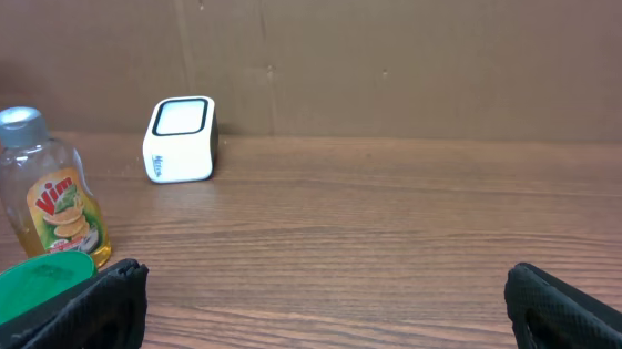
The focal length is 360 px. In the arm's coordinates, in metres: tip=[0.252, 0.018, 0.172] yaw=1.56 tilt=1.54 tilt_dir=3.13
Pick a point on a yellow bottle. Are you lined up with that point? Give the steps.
Yellow bottle: at (48, 201)
Going straight down, the gripper lands: below the image
Offset right in the image: about -0.247 m
Offset up in the image: about 0.181 m
Image right, in the arm's axes = (cos(yaw), sin(yaw)) = (cos(1.56), sin(1.56)) = (0.011, 1.000)
Image up, in the arm's axes = (-sin(yaw), cos(yaw)) = (-1.000, 0.011)
Move = offset right * image right + offset up * image up = -0.247 * (0.011, 1.000) + 0.181 * (-1.000, 0.011) = (-0.184, -0.245) m
Goal = tip + move = (0.252, 0.018) + (-0.184, -0.245) = (0.068, -0.227) m
Distance to move = sqrt((-0.184)^2 + (-0.245)^2) = 0.306 m
Lined up (within 0.02 m)? 0.306 >= 0.02, so no
